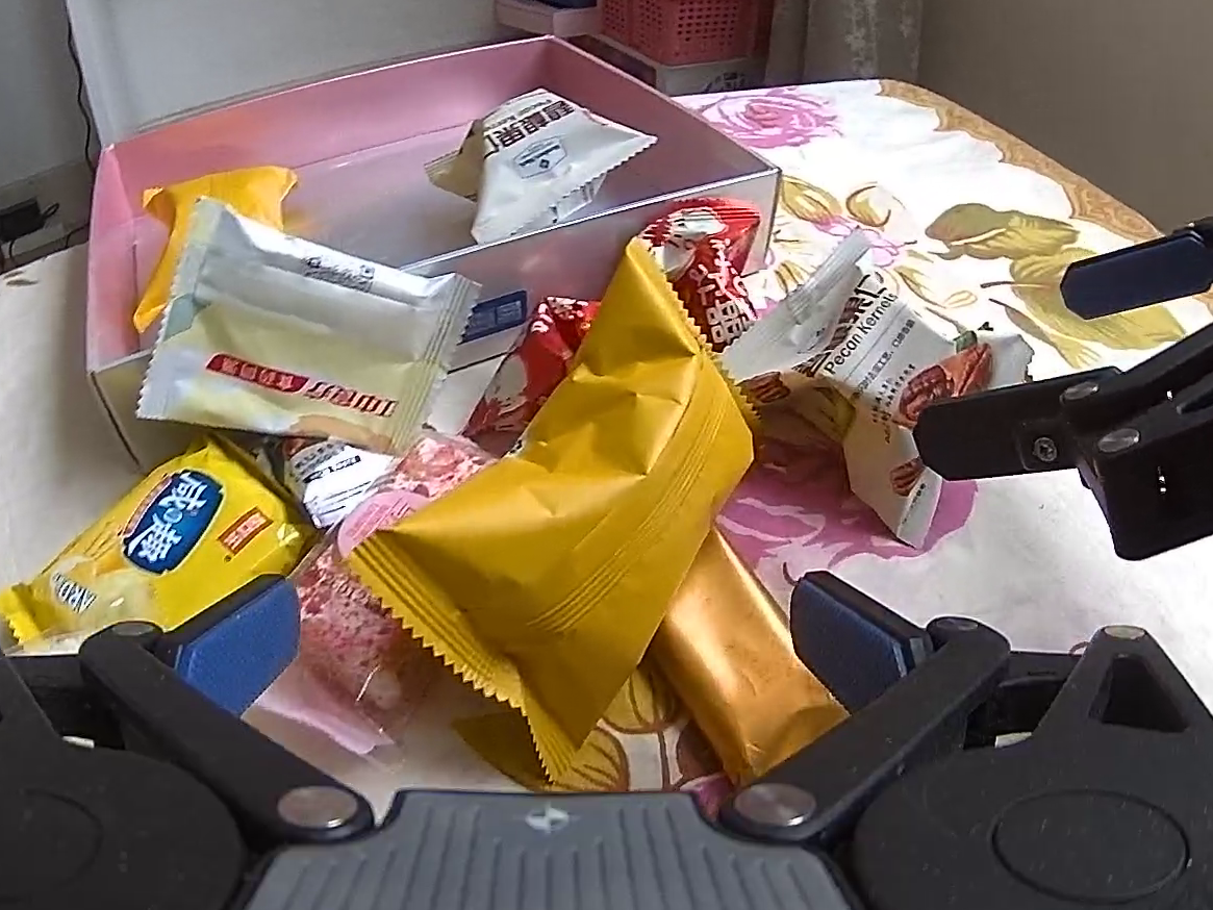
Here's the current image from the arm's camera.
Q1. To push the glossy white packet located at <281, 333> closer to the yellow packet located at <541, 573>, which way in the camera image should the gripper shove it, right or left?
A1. right

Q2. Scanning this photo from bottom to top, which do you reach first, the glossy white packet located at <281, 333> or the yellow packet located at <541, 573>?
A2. the yellow packet

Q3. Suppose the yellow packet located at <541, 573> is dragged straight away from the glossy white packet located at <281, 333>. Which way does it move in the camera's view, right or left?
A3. right

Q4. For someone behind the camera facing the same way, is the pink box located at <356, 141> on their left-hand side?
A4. yes

